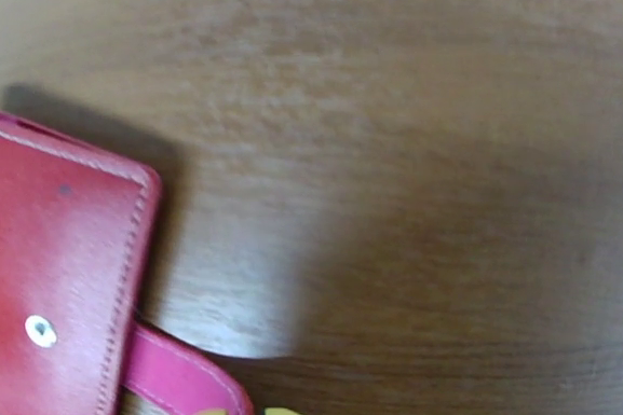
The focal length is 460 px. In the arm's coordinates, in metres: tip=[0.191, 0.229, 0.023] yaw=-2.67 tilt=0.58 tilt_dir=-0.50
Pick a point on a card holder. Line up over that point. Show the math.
Card holder: at (46, 284)
Where the gripper would land: (293, 382)
Gap right in the picture ≈ -0.066 m
Gap up in the picture ≈ 0.022 m
Picture right, in the arm's axes = (cos(yaw), sin(yaw)) = (cos(-2.67), sin(-2.67)) = (-0.891, -0.454)
Picture up, in the arm's axes = (-sin(yaw), cos(yaw)) = (0.454, -0.891)
Move = gap right × picture right + gap up × picture up = -0.066 × (-0.891, -0.454) + 0.022 × (0.454, -0.891) = (0.069, 0.010) m
Goal = tip + move = (0.191, 0.229) + (0.069, 0.010) = (0.260, 0.239) m
Length of the move = √(0.069² + 0.010²) = 0.070 m
Lined up before moving (within 0.02 m)? 0.070 ≥ 0.02, so no
